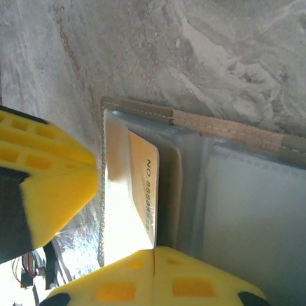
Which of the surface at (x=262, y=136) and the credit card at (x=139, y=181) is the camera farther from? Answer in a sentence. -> For the surface at (x=262, y=136) versus the credit card at (x=139, y=181), the deeper object is the credit card at (x=139, y=181).
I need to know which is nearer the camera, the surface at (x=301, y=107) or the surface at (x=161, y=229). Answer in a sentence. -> From the camera's viewpoint, the closer of the surface at (x=301, y=107) and the surface at (x=161, y=229) is the surface at (x=301, y=107).
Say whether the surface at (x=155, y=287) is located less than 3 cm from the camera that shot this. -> no
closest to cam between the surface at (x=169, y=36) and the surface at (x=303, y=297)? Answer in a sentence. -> Of the surface at (x=303, y=297) and the surface at (x=169, y=36), the one nearer the lens is the surface at (x=303, y=297).
